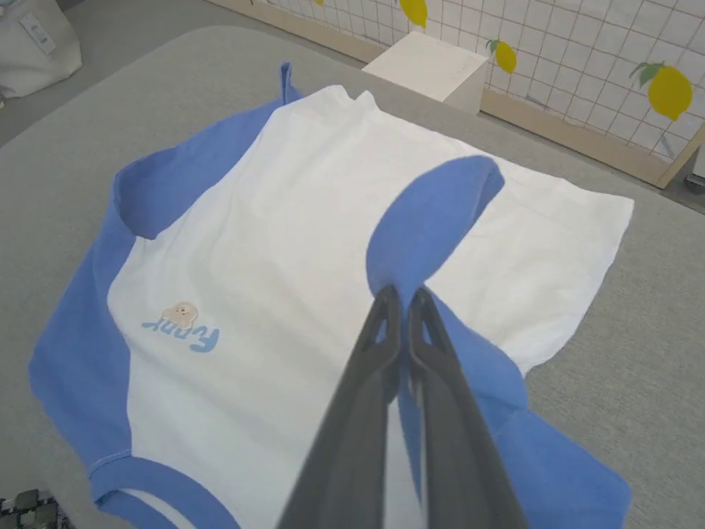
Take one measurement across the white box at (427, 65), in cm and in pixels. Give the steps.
Real size ≈ 25.4 cm
Endpoints: (386, 50), (483, 86)
Size in pixels = √((483 − 386)² + (86 − 50)²) = 103 px
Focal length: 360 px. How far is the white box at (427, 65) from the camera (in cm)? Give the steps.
Distance = focal length × real size / size in pixels = 360 × 25.4 / 103 = 88.8 cm
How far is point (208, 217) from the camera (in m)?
0.331
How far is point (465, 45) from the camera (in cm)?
86.7
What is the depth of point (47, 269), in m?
0.326
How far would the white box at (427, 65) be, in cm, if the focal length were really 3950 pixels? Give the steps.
Distance = focal length × real size / size in pixels = 3950 × 25.4 / 103 = 974.1 cm
